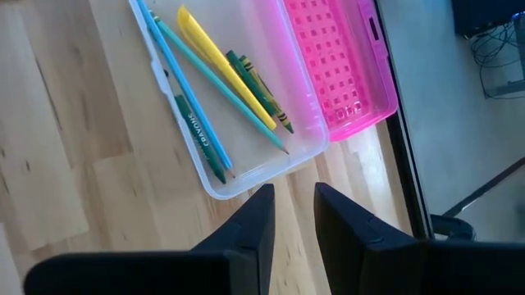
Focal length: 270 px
how far forward must the claw go to be level with the yellow pen near column 215, row 56 Answer: 16.6 centimeters
How far above or below the gripper's pointing line does the blue pencil near column 218, row 82 sit in the in-hand camera? Answer: up: 2.6 centimeters
how much up/down does the arm need to go, in the end effector's frame, to face the yellow pen near column 215, row 56 straight on Answer: up: 5.0 centimeters
fingertips to the blue pencil near column 218, row 82, forward component along the gripper's axis only? Answer: 16.4 centimeters
